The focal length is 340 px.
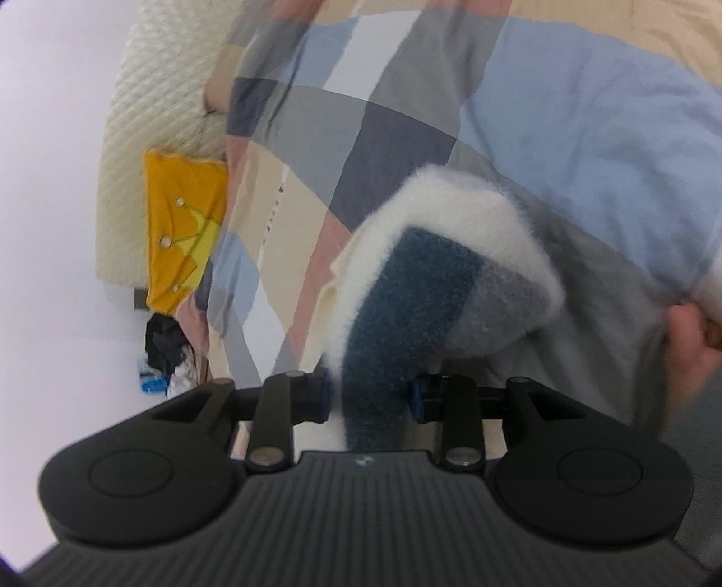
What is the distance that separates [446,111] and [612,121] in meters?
0.163

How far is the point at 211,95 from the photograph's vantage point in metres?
0.886

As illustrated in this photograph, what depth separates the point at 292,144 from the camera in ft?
1.984

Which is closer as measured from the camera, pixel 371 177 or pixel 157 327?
pixel 371 177

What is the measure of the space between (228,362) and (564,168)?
3.015 ft

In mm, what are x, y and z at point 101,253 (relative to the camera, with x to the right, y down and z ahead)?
(-1129, -116, 1061)

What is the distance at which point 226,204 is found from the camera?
0.906m

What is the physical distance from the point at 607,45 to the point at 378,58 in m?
0.340

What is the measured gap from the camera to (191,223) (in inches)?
39.68

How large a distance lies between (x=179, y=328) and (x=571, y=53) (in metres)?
1.545

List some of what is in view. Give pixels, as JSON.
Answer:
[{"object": "fluffy garment", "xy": [419, 289]}]

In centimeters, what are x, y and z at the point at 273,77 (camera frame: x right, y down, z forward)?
(-24.6, -51.2, 70.5)

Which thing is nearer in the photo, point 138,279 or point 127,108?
point 127,108

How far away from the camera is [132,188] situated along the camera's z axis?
0.982m

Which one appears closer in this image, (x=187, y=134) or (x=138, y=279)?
(x=187, y=134)

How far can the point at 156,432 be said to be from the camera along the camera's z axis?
0.182 feet

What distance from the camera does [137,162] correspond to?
94.2 centimetres

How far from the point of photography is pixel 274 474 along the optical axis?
0.170 feet
